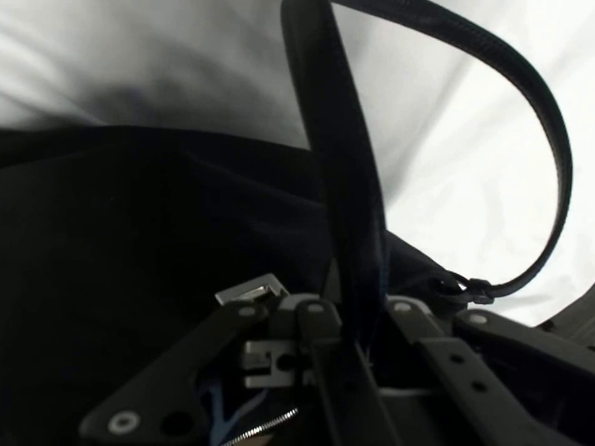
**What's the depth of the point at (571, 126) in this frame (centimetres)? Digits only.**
39.0

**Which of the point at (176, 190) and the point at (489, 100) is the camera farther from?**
point at (489, 100)

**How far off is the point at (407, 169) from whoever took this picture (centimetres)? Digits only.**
37.5

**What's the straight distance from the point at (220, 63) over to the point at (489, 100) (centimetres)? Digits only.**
20.3

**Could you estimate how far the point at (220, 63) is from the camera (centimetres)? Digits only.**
27.4

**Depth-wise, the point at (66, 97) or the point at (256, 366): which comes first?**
point at (256, 366)

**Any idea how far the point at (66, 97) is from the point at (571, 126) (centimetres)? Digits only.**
38.1

